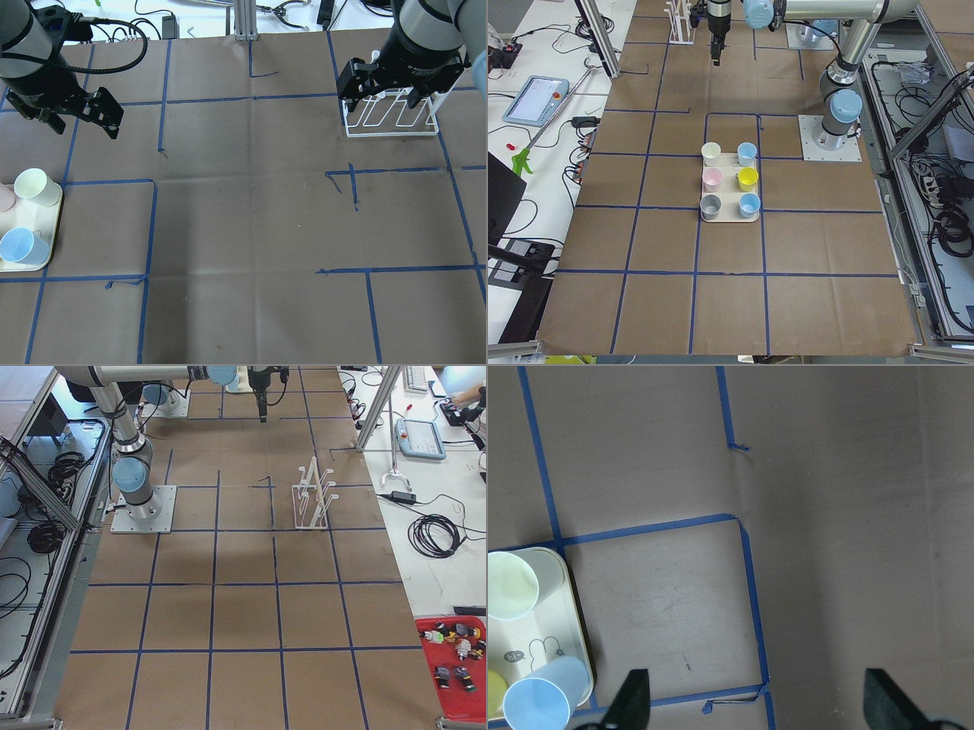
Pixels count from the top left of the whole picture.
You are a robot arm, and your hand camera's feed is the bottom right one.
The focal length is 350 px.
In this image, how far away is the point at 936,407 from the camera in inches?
17.15

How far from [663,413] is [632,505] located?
121mm

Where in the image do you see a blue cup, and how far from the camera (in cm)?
(545, 699), 45.3 cm

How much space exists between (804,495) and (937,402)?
0.655 ft

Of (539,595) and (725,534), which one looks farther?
(725,534)

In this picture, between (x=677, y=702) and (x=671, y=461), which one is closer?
(x=671, y=461)

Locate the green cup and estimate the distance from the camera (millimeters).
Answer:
[511,586], 452 millimeters

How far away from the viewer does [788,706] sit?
48.7 centimetres

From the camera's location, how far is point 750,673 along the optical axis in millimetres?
481

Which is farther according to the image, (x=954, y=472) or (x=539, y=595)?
(x=954, y=472)

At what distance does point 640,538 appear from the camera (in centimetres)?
45.6

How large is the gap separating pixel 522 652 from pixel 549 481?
0.769 ft

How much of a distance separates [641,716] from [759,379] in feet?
1.34

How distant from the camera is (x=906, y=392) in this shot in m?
0.43

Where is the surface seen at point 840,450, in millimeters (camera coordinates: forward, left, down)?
(442, -135, -125)

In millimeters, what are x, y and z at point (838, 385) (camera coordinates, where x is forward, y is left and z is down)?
(432, -129, -202)

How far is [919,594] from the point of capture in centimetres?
46.6

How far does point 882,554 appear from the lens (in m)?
0.46

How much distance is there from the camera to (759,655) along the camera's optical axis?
1.565 feet
